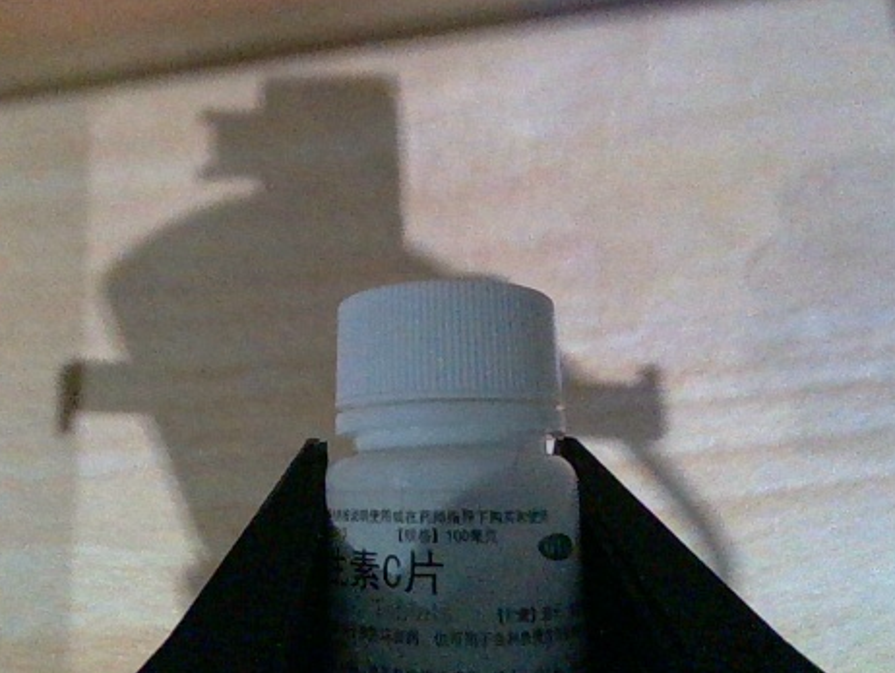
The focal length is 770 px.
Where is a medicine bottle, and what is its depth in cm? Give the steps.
Pixel: (454, 497)
Edge pixels: (330, 516), (578, 516)
Size in pixels = 578 - 330 = 248 px
Real size ~ 2.6 cm
Distance = focal length * real size / size in pixels = 770 * 2.6 / 248 = 8.1 cm
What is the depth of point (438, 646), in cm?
7.3
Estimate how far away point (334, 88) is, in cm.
25.0
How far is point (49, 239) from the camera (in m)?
0.25
